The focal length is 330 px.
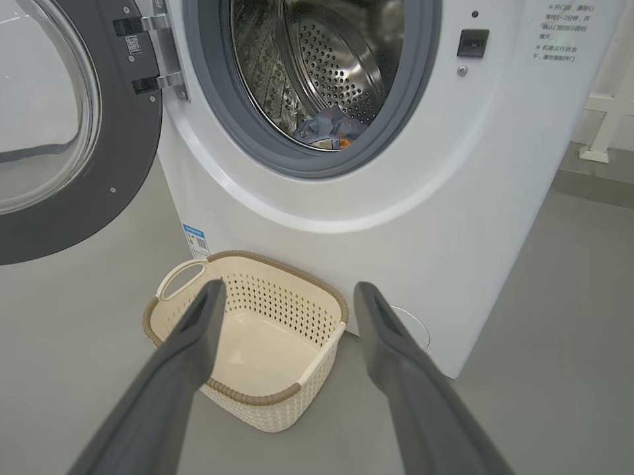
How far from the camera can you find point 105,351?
0.536 meters

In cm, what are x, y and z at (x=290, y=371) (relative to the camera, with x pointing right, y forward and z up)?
(-4.2, 51.4, -21.5)

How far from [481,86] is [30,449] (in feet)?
2.296

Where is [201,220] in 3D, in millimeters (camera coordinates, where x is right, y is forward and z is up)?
(-222, 605, 32)

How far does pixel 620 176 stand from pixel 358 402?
2.858 feet

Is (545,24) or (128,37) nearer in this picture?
(545,24)

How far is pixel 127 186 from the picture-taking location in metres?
0.456

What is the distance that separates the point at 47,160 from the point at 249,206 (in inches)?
10.90

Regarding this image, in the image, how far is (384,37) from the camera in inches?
24.06

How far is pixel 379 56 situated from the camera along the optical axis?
632 mm

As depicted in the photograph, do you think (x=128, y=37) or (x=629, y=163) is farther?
(x=629, y=163)

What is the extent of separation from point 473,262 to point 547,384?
275mm

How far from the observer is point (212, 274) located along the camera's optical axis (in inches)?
21.98

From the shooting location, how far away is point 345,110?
695 mm

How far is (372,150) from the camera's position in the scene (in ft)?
1.220

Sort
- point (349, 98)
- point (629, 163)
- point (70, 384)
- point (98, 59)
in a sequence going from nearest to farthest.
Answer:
point (98, 59) < point (70, 384) < point (349, 98) < point (629, 163)

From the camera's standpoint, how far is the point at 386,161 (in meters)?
0.375
